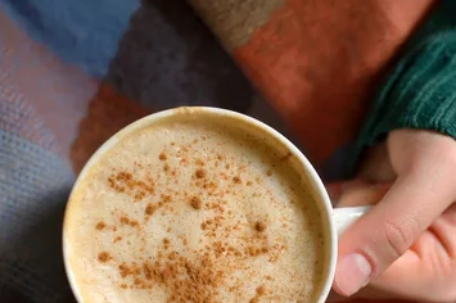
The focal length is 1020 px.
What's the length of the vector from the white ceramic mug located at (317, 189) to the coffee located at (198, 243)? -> ~46 mm.
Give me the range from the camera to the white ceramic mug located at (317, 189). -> ~361 mm.
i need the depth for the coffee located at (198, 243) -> ~357 mm.
